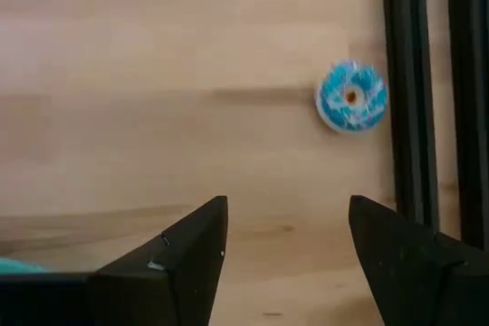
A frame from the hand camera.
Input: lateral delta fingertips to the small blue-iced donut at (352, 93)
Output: 0.047 meters to the right, roughly.
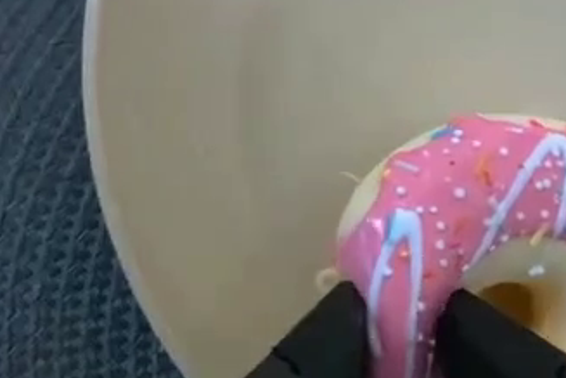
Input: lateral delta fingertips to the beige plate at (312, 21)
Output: 0.020 meters to the left, roughly.
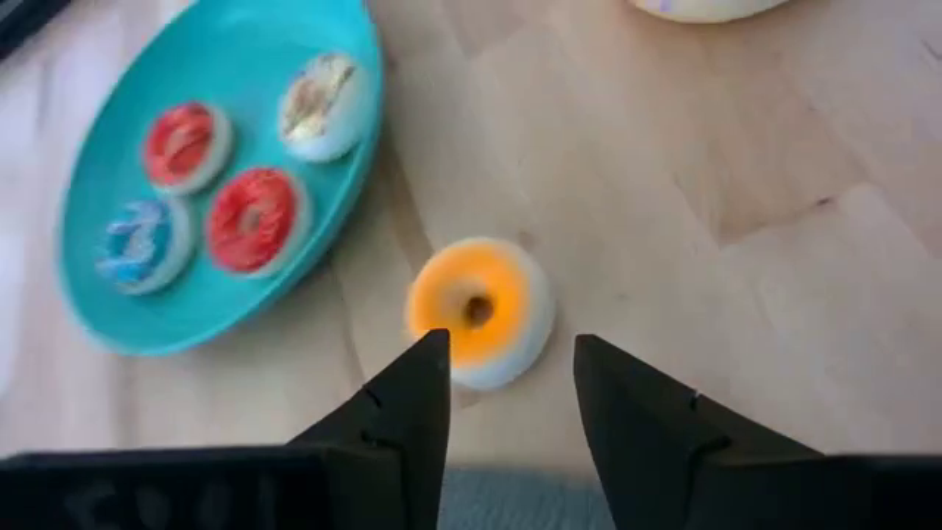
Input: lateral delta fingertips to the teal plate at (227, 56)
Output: 0.154 meters to the left, roughly.
